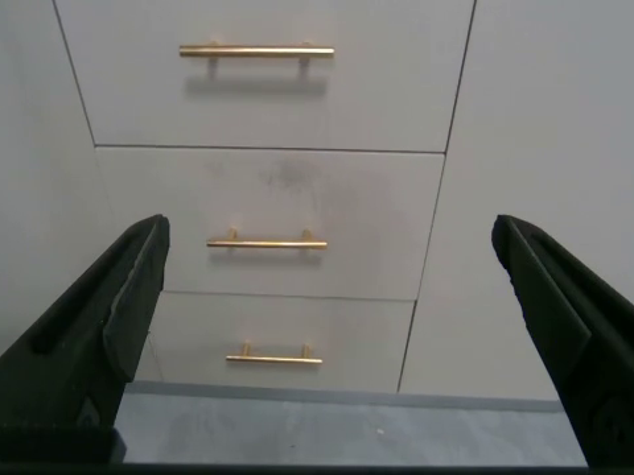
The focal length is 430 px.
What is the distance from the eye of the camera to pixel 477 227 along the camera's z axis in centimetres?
52.0

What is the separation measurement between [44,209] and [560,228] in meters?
0.634

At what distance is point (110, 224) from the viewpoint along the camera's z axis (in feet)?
1.764

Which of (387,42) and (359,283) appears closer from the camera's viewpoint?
(387,42)

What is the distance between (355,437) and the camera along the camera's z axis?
2.311 feet

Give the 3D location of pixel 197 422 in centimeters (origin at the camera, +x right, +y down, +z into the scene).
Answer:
(-20.5, 31.8, 73.0)

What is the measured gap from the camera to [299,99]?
434mm

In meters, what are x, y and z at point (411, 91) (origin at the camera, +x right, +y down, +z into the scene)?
(0.092, -0.143, 0.426)

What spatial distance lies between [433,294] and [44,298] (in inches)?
22.25

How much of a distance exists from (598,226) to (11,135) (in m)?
0.683

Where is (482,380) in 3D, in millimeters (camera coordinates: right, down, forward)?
(272, 236, 719)

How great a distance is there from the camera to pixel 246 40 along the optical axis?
40.2cm

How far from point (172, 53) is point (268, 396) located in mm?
580

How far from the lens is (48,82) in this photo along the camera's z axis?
43.1cm

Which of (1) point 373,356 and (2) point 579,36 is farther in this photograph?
(1) point 373,356

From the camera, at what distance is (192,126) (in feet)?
1.490

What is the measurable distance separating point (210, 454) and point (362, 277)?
0.399 meters

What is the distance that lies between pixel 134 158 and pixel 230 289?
215 millimetres

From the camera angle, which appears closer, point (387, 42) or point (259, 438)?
point (387, 42)

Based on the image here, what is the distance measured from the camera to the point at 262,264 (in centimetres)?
56.2

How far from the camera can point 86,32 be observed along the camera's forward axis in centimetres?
40.1
